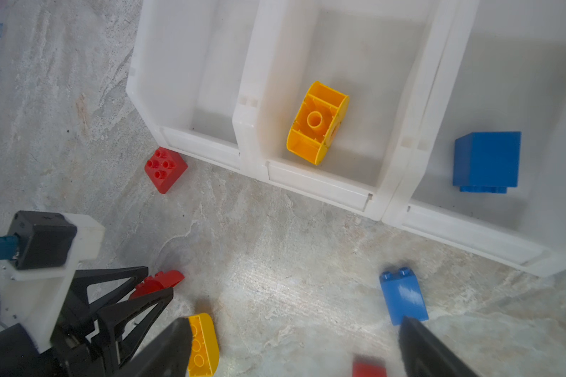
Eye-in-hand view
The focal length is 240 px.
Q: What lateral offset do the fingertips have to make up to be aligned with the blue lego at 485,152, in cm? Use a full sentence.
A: I need to move sideways to line up with the blue lego at 485,152, and the move is 14.4cm to the right.
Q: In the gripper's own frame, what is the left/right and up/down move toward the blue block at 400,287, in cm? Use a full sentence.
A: In the gripper's frame, pointing the fingers straight at the blue block at 400,287 calls for a shift of 9.6cm to the right and 7.9cm down.
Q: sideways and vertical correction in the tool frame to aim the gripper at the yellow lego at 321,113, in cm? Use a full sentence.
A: The sideways and vertical offset from the gripper's axis to the yellow lego at 321,113 is 2.5cm to the right and 5.2cm up.
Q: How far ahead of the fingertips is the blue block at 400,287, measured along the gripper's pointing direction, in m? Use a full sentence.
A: Along where the gripper points, the separation between its tips and the blue block at 400,287 is 0.095m.
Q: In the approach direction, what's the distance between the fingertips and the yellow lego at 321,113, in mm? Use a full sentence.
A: The fingertips would draw even with the yellow lego at 321,113 after a forward move of 158mm.
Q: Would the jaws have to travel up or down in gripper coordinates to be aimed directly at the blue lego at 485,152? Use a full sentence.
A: To aim directly at the blue lego at 485,152, the end effector must shift, in its own frame, up.
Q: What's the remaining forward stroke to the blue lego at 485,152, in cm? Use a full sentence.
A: Projected onto the approach axis, the distance from the fingertips to the blue lego at 485,152 comes to 11.0cm.
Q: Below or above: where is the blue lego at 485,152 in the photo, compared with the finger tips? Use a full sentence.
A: In the photo, the blue lego at 485,152 is above the finger tips.
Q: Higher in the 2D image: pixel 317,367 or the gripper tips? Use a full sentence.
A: The gripper tips are higher in the 2D image.
